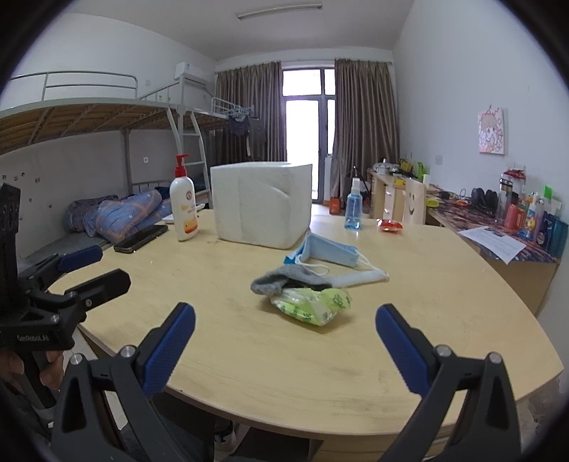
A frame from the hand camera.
1. The limp grey sock or the white foam box: which one is nearer the camera? Tell me briefly.
The limp grey sock is closer.
2. The crinkly green packet and the round pale wooden table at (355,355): which of them is farther from the lens? Tell me briefly.
The crinkly green packet.
3. Give the true size of the crinkly green packet along its longest axis. Use mm. Tell me briefly.
It comes to about 84mm.
4. So how far is the round pale wooden table from the limp grey sock at (284,280) (mm)? Tell me briefly.
Approximately 119mm.
